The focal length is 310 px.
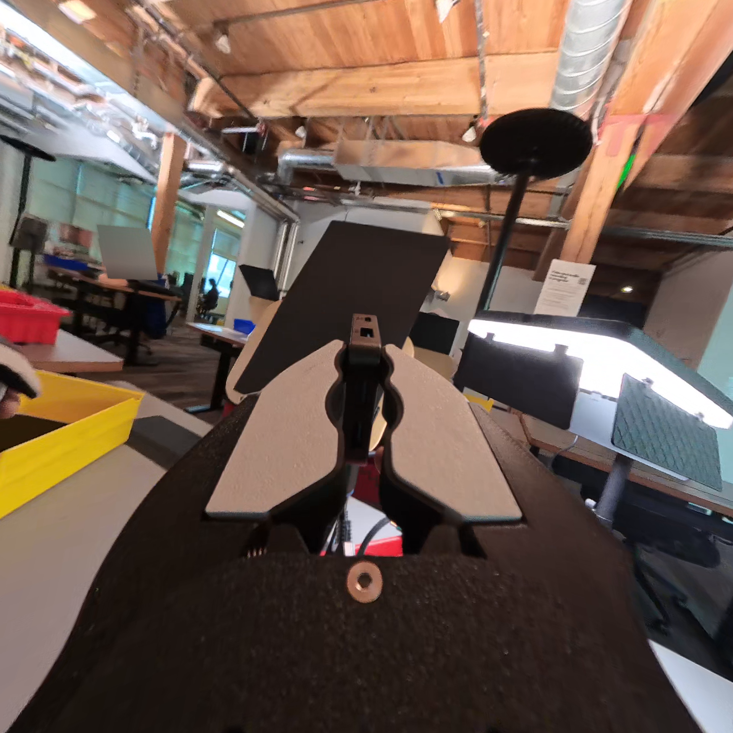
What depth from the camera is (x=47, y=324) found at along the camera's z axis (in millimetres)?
877

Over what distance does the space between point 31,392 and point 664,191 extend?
17.797 feet

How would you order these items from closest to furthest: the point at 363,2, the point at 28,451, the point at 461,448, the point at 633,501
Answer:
the point at 461,448 → the point at 28,451 → the point at 633,501 → the point at 363,2

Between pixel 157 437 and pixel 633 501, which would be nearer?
pixel 157 437

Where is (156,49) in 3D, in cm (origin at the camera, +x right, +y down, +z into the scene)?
(-234.5, -354.8, 343.7)

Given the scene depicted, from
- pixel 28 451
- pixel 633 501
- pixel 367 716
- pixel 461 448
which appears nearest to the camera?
pixel 367 716

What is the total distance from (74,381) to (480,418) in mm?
793

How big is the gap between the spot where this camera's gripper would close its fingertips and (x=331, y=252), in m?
0.58

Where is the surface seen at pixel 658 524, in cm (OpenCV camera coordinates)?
(143.4, 77.6, 150.8)

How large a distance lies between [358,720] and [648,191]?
17.595 feet

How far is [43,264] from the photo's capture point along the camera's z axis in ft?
10.19

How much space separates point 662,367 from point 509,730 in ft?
1.19

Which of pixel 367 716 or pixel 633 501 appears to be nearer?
pixel 367 716

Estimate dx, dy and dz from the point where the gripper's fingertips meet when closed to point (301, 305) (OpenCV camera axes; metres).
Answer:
(-0.134, -0.118, 0.491)

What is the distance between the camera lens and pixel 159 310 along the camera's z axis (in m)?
3.54

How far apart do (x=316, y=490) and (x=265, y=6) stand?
4.15m

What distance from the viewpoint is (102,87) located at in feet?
9.95

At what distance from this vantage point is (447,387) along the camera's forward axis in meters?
0.10

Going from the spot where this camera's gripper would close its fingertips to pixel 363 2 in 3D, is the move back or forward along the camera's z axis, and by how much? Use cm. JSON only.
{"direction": "forward", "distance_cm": 221.8}

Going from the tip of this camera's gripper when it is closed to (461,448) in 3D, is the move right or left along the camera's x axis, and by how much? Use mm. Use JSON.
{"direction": "right", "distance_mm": 25}

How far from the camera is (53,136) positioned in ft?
15.87

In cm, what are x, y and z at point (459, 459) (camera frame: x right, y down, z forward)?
(2.3, 2.3, 7.6)

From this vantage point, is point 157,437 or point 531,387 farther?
point 157,437

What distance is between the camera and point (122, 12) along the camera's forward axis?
3.11 metres

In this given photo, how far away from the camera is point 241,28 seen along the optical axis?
2.94 m

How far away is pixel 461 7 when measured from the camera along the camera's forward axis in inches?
88.24

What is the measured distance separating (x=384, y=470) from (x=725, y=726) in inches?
25.42
